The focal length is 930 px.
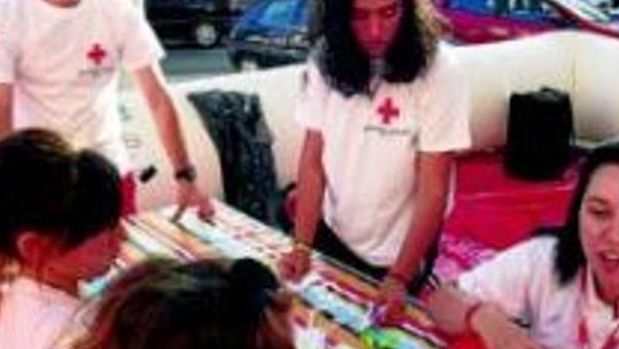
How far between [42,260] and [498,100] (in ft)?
14.7

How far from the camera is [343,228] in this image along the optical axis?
2229 mm

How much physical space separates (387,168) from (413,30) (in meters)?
0.32

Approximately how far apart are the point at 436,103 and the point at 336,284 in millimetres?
464

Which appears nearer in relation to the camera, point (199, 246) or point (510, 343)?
point (510, 343)

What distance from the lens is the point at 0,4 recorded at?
2.34 m

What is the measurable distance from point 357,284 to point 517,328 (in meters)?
0.47

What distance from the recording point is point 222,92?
4.22 m

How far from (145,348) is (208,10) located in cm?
1302

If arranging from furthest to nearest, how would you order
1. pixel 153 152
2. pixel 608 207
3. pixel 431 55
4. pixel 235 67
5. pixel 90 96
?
pixel 235 67, pixel 153 152, pixel 90 96, pixel 431 55, pixel 608 207

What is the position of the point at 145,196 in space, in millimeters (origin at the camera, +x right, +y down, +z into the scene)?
(-658, 90, 3750)

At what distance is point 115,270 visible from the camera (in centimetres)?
210

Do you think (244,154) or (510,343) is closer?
(510,343)

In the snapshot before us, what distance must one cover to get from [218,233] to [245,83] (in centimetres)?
204

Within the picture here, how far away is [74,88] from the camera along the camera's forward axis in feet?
7.86

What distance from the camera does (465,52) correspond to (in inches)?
216

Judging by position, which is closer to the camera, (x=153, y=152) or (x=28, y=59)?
(x=28, y=59)

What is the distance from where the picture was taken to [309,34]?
222 centimetres

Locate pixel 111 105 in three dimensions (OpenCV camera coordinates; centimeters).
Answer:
(-54, -19, 253)

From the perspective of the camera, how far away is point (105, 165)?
1497 millimetres

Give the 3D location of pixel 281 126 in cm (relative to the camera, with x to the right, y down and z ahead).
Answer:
(-14, -23, 446)

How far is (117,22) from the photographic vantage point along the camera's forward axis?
2.48 m

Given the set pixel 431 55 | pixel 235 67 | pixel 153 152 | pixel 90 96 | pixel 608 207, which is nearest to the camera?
pixel 608 207
